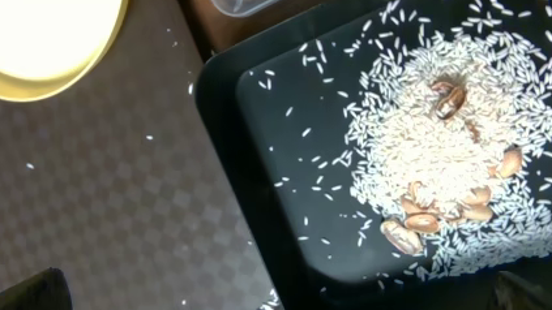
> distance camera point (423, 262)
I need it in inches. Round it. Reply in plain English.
Around 10 in.
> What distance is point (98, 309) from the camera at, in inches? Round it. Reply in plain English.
13 in, roughly.
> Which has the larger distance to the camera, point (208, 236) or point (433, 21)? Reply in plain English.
My answer is point (208, 236).
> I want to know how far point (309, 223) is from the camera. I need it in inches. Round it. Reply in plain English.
Roughly 11 in from the viewpoint.
